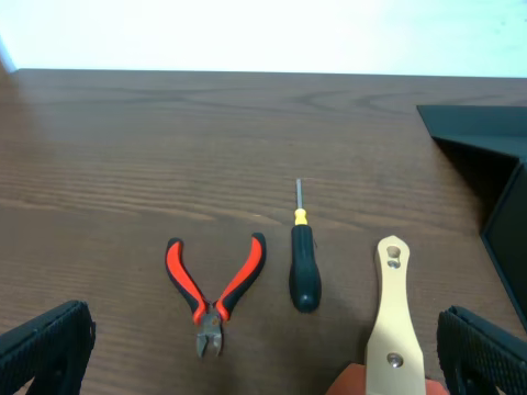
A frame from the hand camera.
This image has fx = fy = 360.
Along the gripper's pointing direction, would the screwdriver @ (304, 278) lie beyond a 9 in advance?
no
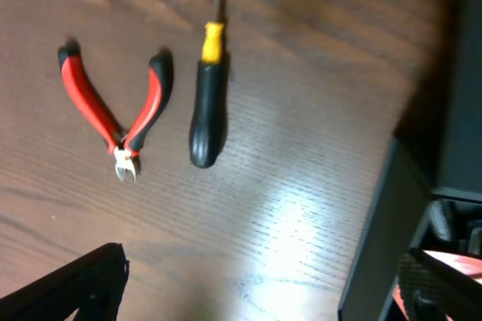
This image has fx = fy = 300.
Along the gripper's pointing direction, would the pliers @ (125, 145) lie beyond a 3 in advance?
yes
